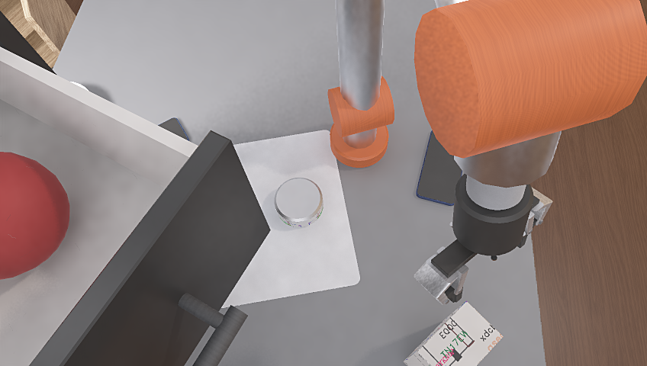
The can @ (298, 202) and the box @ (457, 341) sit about 34.6 cm from each other.
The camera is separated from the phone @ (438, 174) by 82.4 cm.
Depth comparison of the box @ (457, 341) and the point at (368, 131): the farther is the point at (368, 131).
